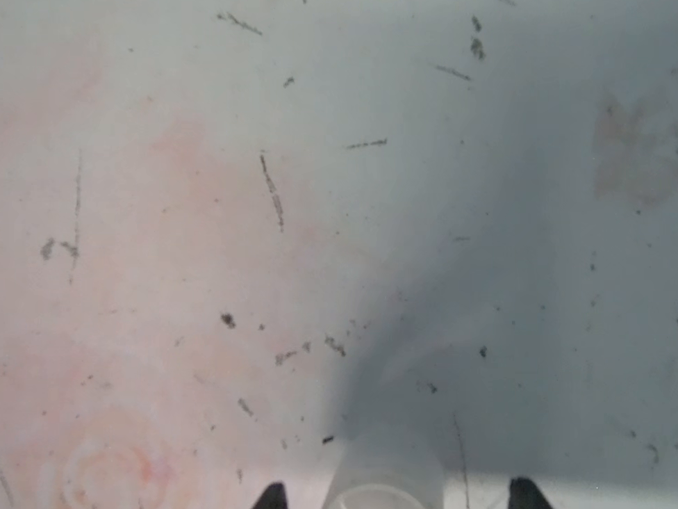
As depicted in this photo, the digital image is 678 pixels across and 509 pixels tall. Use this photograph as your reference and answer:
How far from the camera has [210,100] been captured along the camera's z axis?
115 millimetres

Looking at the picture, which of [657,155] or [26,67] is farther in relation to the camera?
[26,67]

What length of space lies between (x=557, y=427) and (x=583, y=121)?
6.7 cm

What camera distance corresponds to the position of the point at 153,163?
119mm

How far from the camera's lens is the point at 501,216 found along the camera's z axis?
105mm

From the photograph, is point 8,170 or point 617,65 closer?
point 617,65

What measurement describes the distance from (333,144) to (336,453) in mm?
69

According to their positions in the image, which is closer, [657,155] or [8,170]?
[657,155]

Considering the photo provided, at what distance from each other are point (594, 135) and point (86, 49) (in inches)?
4.80

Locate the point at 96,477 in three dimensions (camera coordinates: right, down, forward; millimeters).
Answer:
(-59, 52, 127)

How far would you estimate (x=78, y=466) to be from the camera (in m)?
0.13

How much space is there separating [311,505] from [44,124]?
109 mm

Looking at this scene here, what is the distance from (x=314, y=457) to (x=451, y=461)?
33mm

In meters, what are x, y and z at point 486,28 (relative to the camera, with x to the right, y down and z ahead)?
(0.034, -0.048, 0.103)

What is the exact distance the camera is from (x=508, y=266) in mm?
106

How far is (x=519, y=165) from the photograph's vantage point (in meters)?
0.10

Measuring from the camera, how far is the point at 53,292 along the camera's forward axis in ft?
0.41

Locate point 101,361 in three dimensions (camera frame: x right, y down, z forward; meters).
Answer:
(-0.057, 0.024, 0.125)

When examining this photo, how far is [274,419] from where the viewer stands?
4.65 inches

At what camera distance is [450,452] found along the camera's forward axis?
4.38 inches

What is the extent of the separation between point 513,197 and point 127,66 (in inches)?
3.80
